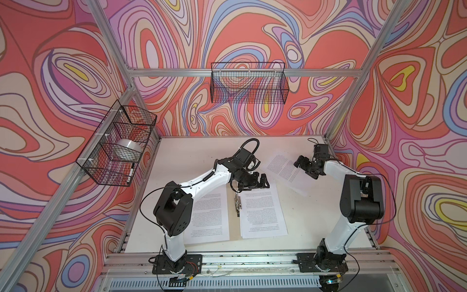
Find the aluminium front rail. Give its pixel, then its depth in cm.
(378, 262), 77.5 cm
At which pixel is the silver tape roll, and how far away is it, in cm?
(126, 150), 71.1 cm
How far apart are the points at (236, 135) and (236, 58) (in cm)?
51.9
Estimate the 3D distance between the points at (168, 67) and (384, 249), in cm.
135.0
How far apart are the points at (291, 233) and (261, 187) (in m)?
0.292
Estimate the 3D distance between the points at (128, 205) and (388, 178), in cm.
125.7
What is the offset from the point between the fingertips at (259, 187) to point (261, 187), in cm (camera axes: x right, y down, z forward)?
-0.8, -2.1, -9.7
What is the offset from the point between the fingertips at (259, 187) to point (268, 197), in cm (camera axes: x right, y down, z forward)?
5.9, 6.9, 10.1
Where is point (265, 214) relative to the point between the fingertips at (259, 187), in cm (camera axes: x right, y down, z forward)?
3.6, 14.1, 5.0
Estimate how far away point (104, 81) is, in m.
0.772
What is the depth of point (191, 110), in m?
1.121
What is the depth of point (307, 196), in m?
0.956
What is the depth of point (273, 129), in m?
1.239
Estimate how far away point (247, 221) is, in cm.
86.2
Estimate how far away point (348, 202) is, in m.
0.520
